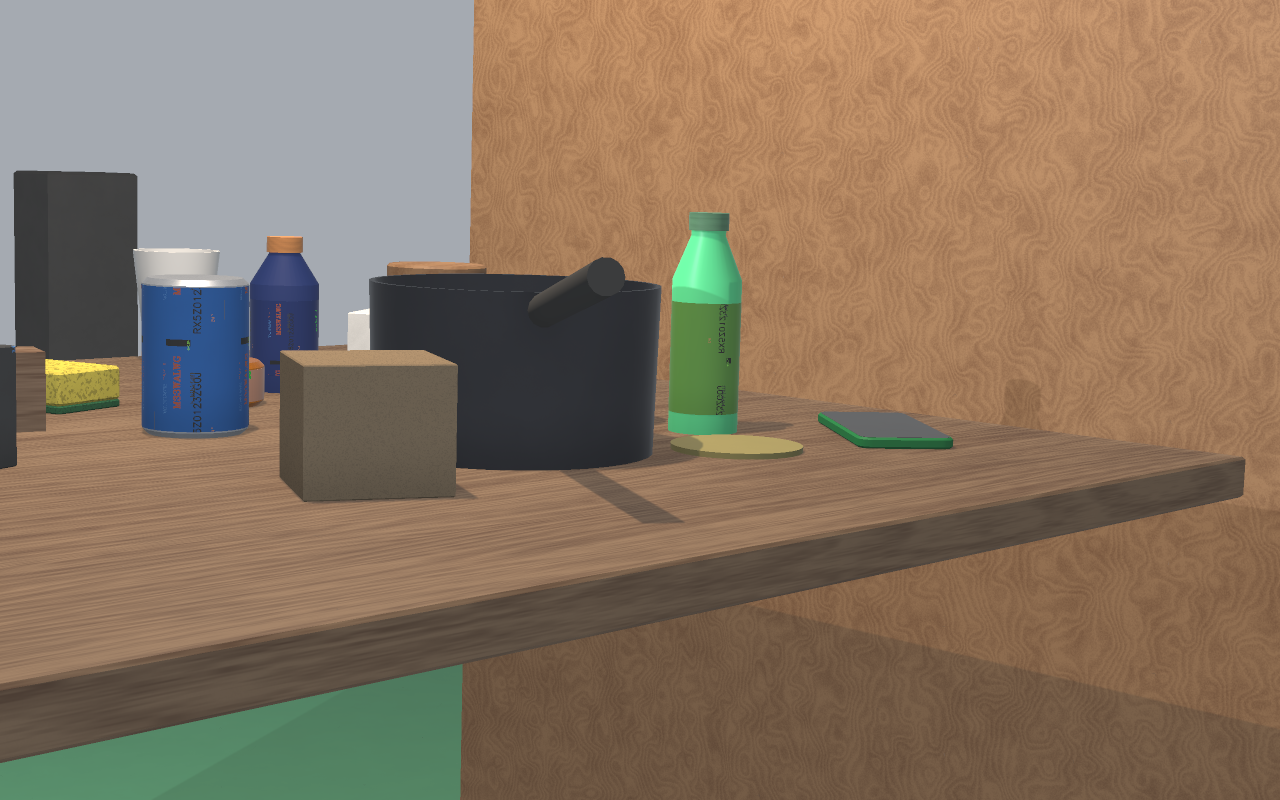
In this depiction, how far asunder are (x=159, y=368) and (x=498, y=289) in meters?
0.250

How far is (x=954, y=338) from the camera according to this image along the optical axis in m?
1.721

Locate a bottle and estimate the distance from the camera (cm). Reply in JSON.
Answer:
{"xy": [705, 332], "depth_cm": 141.4}

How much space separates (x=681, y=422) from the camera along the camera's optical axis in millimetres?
1428

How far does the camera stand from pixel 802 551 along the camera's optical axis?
1.033 m

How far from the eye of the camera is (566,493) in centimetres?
115.2

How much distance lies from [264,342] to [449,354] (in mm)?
421

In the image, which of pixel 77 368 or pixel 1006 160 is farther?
pixel 1006 160

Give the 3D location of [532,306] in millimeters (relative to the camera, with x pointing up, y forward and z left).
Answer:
(59, 1204, 67)

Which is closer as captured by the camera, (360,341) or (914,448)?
(914,448)

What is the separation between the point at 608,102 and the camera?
2005 mm

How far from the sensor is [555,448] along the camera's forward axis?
1.236 metres

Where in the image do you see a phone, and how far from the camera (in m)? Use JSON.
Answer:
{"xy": [884, 430], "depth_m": 1.416}

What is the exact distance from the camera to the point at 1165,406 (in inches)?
62.17

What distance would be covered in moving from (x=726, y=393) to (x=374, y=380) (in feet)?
1.275

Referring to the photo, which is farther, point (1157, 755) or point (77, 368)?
point (1157, 755)

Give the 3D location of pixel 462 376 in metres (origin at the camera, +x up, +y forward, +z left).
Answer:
(0.015, 1.227, 0.113)

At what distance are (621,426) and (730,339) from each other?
187mm

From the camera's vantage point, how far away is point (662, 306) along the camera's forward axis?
1970mm
